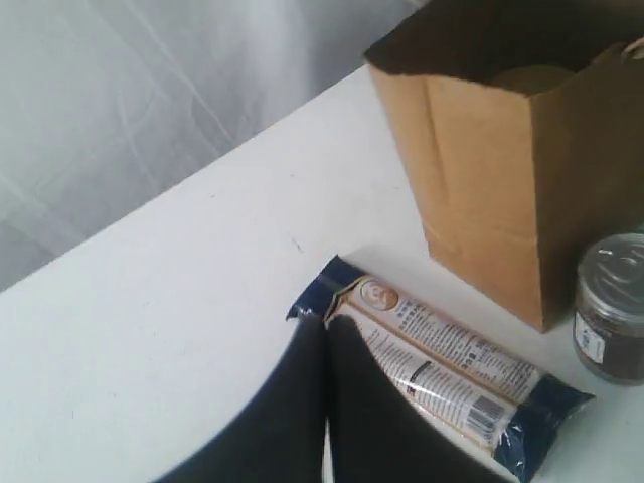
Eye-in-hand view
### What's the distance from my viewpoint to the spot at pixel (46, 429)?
About 57.8 centimetres.

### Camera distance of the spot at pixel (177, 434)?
About 51.7 centimetres.

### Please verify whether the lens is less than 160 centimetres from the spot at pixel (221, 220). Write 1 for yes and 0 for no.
1

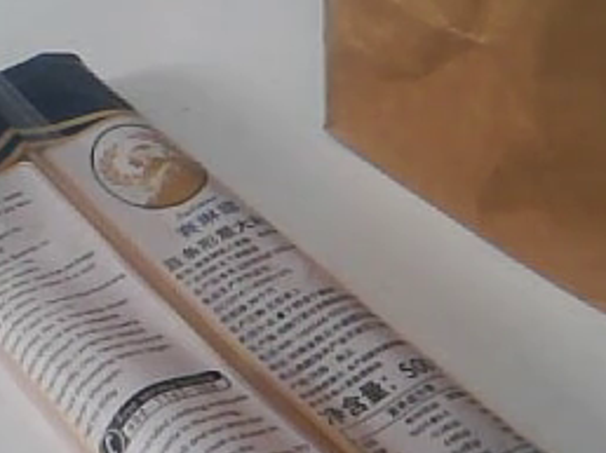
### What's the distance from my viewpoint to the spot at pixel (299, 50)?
About 43.6 centimetres.

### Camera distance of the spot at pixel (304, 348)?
About 27.8 centimetres.

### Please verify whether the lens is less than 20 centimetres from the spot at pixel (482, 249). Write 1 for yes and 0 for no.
0

